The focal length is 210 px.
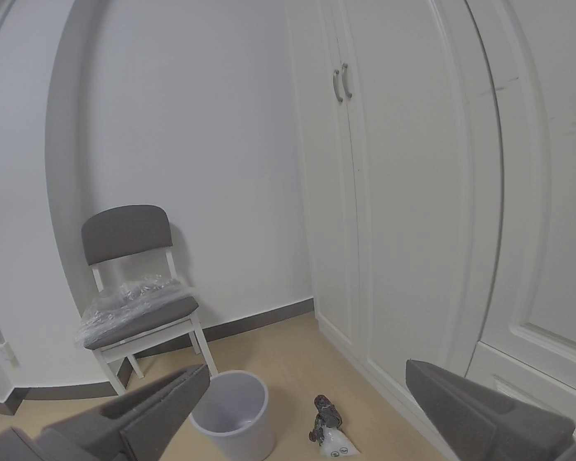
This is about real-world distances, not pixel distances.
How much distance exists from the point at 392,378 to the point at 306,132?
950 mm

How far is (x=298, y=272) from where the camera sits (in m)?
1.26

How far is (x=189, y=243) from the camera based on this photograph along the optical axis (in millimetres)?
1032

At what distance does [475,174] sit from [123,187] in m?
1.26

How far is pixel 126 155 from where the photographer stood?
88.0 centimetres

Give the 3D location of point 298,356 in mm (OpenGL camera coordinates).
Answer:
(43, -595, -910)

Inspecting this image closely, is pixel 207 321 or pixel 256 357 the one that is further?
pixel 207 321

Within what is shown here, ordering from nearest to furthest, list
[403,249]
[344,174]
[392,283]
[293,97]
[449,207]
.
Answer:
[449,207], [403,249], [392,283], [344,174], [293,97]

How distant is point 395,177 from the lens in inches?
17.99

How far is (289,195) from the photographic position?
118.4 cm

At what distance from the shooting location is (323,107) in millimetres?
689

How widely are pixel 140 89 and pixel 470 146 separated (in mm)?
1315

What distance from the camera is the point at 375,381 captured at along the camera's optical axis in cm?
63.2

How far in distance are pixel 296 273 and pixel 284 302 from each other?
7.75 inches

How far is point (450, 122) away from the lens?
0.994ft

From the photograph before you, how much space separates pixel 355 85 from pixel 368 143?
6.74 inches

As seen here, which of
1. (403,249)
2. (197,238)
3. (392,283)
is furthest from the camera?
(197,238)

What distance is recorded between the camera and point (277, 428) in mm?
543

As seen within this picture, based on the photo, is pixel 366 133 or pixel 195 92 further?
pixel 195 92

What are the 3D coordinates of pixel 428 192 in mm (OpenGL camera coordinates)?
(278, 83, -379)

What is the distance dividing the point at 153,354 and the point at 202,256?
2.146 feet

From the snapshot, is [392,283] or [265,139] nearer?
[392,283]

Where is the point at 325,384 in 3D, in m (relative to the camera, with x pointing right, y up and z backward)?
(0.144, -0.615, -0.720)
